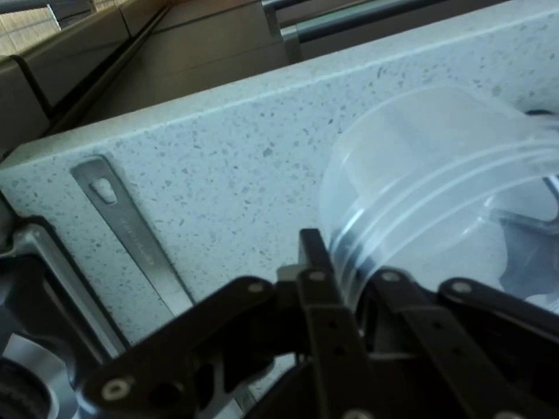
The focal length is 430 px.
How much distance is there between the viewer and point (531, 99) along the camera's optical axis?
230mm

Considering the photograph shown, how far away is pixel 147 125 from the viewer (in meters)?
0.21

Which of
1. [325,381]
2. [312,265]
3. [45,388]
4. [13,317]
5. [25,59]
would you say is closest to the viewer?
[325,381]

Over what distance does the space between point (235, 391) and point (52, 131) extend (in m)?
0.26

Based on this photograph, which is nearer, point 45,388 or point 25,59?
point 25,59

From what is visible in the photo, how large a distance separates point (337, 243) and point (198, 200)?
0.10 m

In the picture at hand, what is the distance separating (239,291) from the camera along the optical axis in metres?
0.12

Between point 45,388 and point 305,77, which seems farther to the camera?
point 45,388

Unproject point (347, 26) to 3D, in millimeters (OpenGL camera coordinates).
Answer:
(42, 113, -269)

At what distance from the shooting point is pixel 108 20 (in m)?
0.52

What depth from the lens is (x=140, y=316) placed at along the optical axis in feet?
0.92

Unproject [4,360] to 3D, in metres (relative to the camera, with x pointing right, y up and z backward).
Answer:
(-0.211, -0.116, -0.314)

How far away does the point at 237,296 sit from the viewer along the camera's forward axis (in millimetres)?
115

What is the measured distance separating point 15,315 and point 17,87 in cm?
14.9

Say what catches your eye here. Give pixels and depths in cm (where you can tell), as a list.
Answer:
- metal ladle (134,238): 24.5 cm
- clear bowl (448,124)

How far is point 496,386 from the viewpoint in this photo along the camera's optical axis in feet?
0.26

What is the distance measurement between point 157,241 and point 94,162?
0.196 ft

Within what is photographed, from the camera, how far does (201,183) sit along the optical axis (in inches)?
9.18
